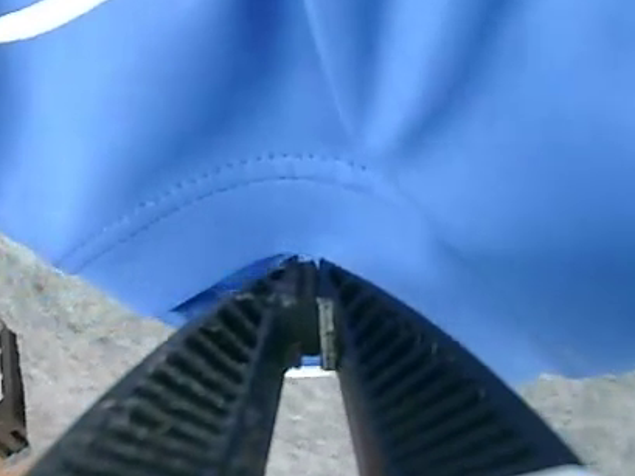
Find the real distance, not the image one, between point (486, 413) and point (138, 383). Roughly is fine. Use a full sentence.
Taking depth into account, point (486, 413) and point (138, 383) are 5 centimeters apart.

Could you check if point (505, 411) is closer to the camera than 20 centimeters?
yes

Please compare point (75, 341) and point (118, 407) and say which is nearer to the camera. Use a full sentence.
Measured from the camera, the closer of point (75, 341) and point (118, 407) is point (118, 407).

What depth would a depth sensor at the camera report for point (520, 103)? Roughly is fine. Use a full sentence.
Point (520, 103) appears at a camera distance of 12 centimeters.

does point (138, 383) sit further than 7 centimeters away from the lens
yes

